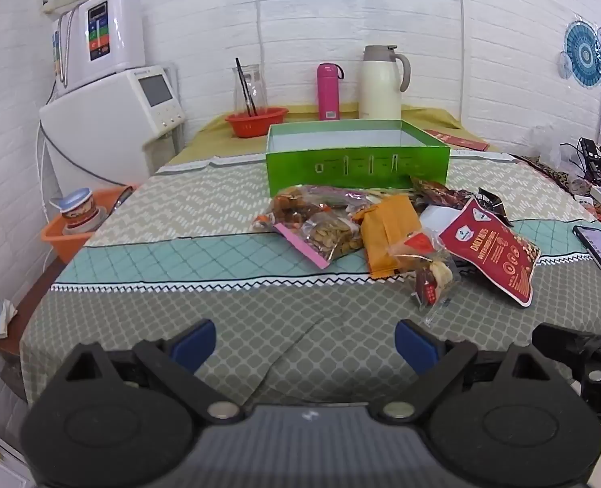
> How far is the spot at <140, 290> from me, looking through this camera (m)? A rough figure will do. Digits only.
0.28
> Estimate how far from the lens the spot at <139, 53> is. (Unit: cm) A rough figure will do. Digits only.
67
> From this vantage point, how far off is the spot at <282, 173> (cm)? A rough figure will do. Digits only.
41
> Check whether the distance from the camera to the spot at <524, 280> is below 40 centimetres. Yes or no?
yes
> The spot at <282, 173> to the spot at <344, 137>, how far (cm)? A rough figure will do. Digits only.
24
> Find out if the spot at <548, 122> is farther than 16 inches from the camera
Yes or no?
yes
